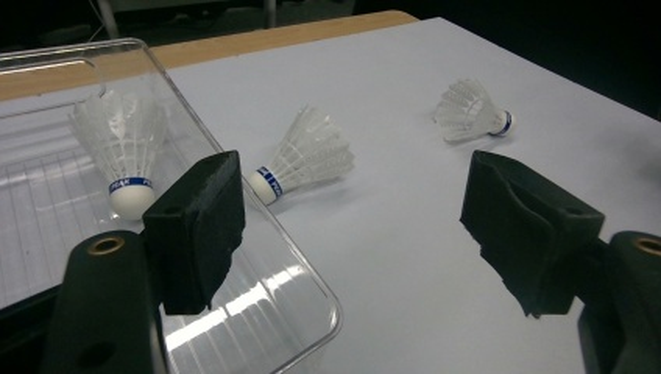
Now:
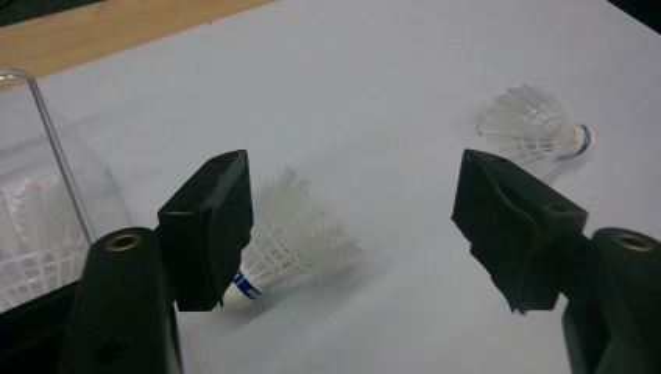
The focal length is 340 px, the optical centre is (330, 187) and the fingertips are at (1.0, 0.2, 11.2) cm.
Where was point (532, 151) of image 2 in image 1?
[473, 132]
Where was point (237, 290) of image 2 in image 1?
[266, 182]
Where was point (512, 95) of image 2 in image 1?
[453, 91]
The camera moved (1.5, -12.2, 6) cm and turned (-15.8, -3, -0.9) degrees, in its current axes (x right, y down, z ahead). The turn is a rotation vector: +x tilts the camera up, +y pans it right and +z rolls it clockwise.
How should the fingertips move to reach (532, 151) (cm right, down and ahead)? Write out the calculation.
Match in image 1: (473, 132)
Lens distortion: small
Corrected for the turn = (473, 132) rotated by (15.8, 3, 0.9) degrees = (510, 28)
Disparity in y = 28 − 151 = -123 px
Pixels from centre = 28 − 187 = -159 px
Depth = (focal length × move down − pixels from centre × move ahead) / disparity = (340 × (-12.2) − (-159) × 6) / (-123) = (-4148 − (-954)) / (-123) = -3194 / (-123) = 26.0 cm
Right of the camera ≈ 15.6 cm
Down from the camera ≈ -2.7 cm
From the fingertips = (right, down, depth) − fingertips = (15.6, -2.7, 26.0) − (1.0, 0.2, 11.2) = (14.6, -2.9, 14.8) cm
Would the fingertips close on that exact spot? no
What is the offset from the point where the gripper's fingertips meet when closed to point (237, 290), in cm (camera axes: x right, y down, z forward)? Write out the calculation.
Match in image 1: (266, 182)
Lens distortion: small
Corrected for the turn = (266, 182) rotated by (15.8, 3, 0.9) degrees = (283, 85)
Disparity in y = 85 − 290 = -205 px
Pixels from centre = 85 − 187 = -102 px
Depth = (focal length × move down − pixels from centre × move ahead) / disparity = (340 × (-12.2) − (-102) × 6) / (-205) = (-4148 − (-612)) / (-205) = -3536 / (-205) = 17.2 cm
Right of the camera = (x − centre x) × depth / focal length = (237 − 330) × 17.2 / 340 = -4.7 cm
Down from the camera = (y − centre y) × depth / focal length = (290 − 187) × 17.2 / 340 = 5.2 cm
From the fingertips = (right, down, depth) − fingertips = (-4.7, 5.2, 17.2) − (1.0, 0.2, 11.2) = (-5.7, 5.0, 6.0) cm
Would the fingertips close on that exact spot? no
